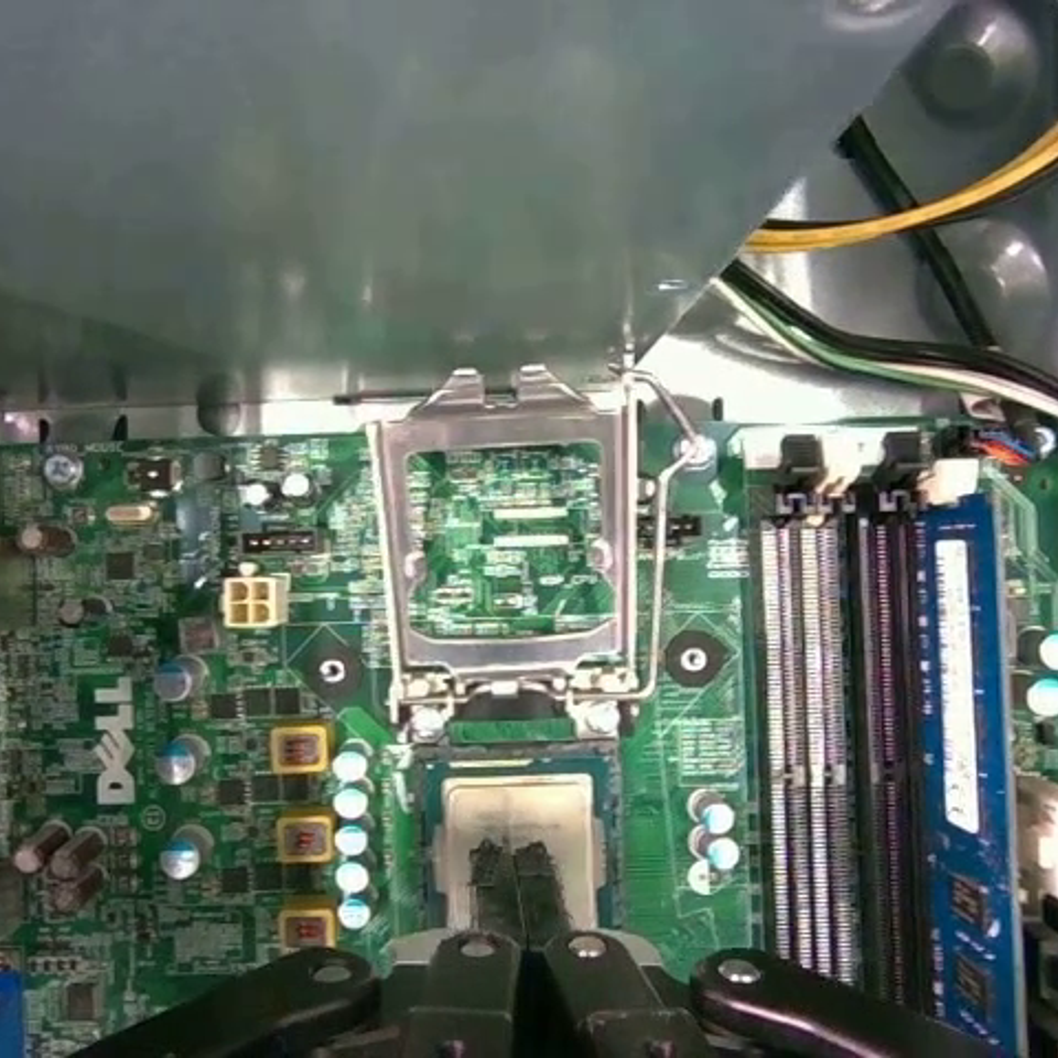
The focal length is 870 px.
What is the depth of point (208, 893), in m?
0.18
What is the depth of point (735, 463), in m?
0.18
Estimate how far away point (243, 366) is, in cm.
16.0
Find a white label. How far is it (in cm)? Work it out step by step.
Pixel: (955, 567)
Opposite edges: (952, 540), (963, 826)
Size in pixels = √((963 - 952)² + (826 - 540)²) = 286 px
Real size ≈ 5.3 cm
Distance = focal length · real size / size in pixels = 870 · 5.3 / 286 = 16.1 cm
